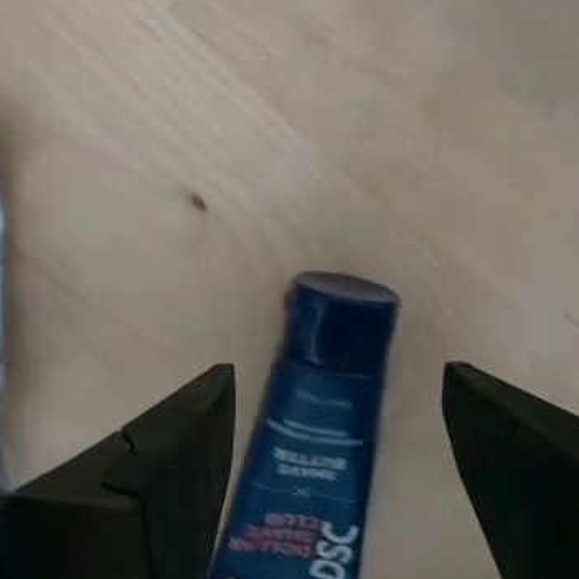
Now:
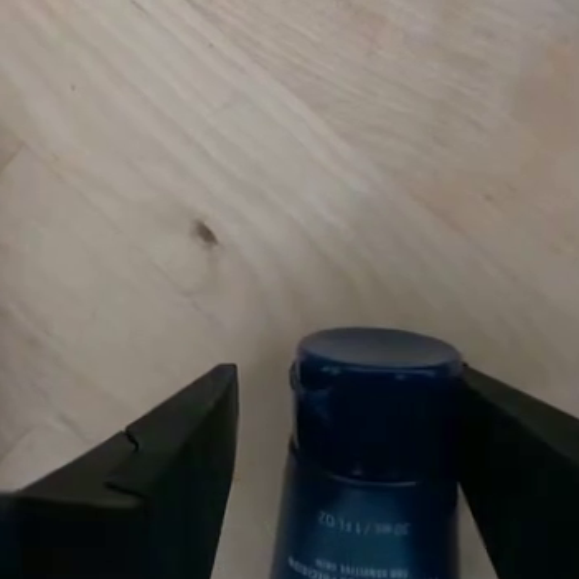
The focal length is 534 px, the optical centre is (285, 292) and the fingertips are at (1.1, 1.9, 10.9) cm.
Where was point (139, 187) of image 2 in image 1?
[145, 167]
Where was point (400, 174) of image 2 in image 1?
[342, 161]
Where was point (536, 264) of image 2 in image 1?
[435, 229]
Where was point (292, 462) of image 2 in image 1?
[278, 359]
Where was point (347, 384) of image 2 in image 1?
[326, 309]
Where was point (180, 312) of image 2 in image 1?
[179, 262]
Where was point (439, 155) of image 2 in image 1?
[370, 149]
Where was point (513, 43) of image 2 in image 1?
[423, 69]
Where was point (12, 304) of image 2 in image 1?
[45, 257]
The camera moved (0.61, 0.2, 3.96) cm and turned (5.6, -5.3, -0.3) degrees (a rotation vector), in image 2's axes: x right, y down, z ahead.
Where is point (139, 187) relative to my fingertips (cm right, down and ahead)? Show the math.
Match in image 1: (145, 167)
Lens distortion: small
With the camera's turn undone = (145, 167) rotated by (-5.6, 5.3, 0.3) degrees = (199, 222)
Shift in x = 199 - 139 = 60 px
Pixels from centre = 199 - 285 = -86 px
Depth = (focal length * move right - pixels from centre * move ahead) / shift = (534 * 0.61 - (-86) * 3.96) / 60 = (325.74 - (-340.56)) / 60 = 666.3 / 60 = 11.1 cm
Right of the camera = (x - centre x) * depth / focal length = (139 - 285) * 11.1 / 534 = -3.0 cm
Down from the camera = (y - centre y) * depth / focal length = (187 - 292) * 11.1 / 534 = -2.2 cm
Offset = (right, down, depth) - fingertips = (-3.0, -2.2, 11.1) - (1.1, 1.9, 10.9) = (-4.1, -4.1, 0.2) cm
Would the fingertips close on that exact spot? no
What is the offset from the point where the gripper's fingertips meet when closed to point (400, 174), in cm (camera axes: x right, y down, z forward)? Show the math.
Match in image 1: (342, 161)
Lens distortion: small
With the camera's turn undone = (342, 161) rotated by (-5.6, 5.3, 0.3) degrees = (392, 214)
Shift in y = 214 - 174 = 40 px
Pixels from centre = 214 - 292 = -78 px
Depth = (focal length * move down - pixels from centre * move ahead) / shift = (534 * 0.2 - (-78) * 3.96) / 40 = (106.8 - (-308.88)) / 40 = 415.68 / 40 = 10.4 cm
Right of the camera = (x - centre x) * depth / focal length = (400 - 285) * 10.4 / 534 = 2.2 cm
Down from the camera = (y - centre y) * depth / focal length = (174 - 292) * 10.4 / 534 = -2.3 cm
Offset = (right, down, depth) - fingertips = (2.2, -2.3, 10.4) - (1.1, 1.9, 10.9) = (1.1, -4.2, -0.5) cm
Would the fingertips close on that exact spot? no
